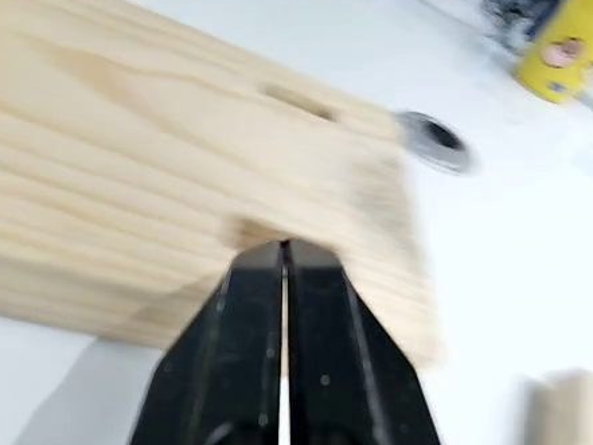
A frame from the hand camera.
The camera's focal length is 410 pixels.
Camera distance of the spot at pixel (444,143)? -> 0.284 m, roughly.
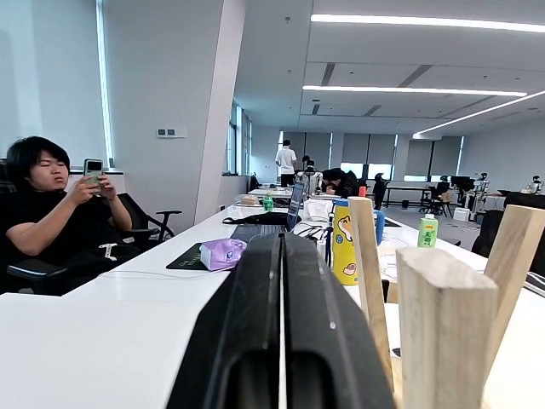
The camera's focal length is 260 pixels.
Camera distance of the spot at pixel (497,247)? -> 0.180 m, roughly.
